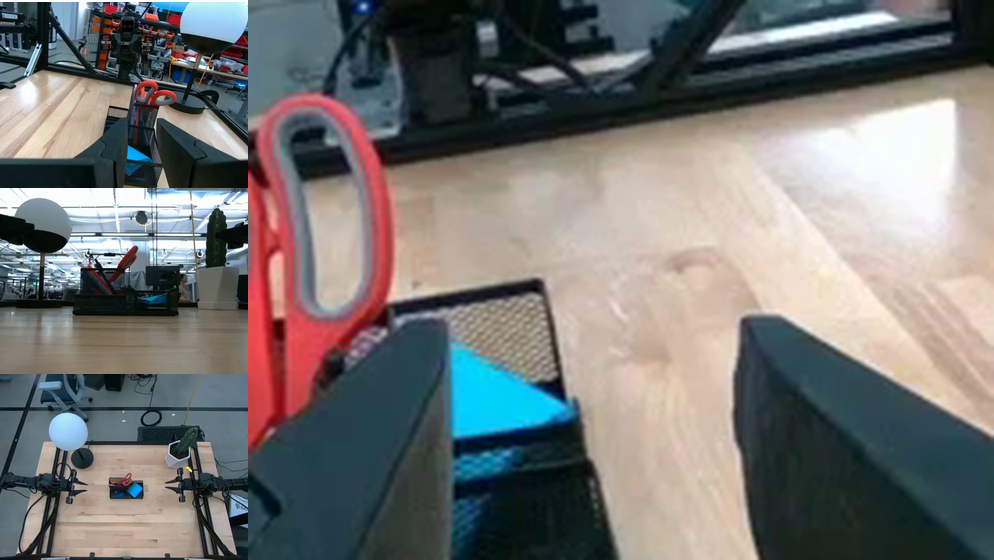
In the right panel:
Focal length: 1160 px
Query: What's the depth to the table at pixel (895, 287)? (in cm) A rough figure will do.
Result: Approx. 54 centimetres
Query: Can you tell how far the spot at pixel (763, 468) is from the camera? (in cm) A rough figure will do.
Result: Approx. 10 centimetres
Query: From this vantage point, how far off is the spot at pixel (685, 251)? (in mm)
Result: Approx. 599 millimetres
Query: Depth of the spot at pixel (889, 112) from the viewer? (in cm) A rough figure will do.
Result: Approx. 75 centimetres
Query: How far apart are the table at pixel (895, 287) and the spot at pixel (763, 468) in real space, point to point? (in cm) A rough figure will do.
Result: Approx. 45 centimetres
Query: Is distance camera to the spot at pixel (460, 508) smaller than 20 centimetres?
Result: No
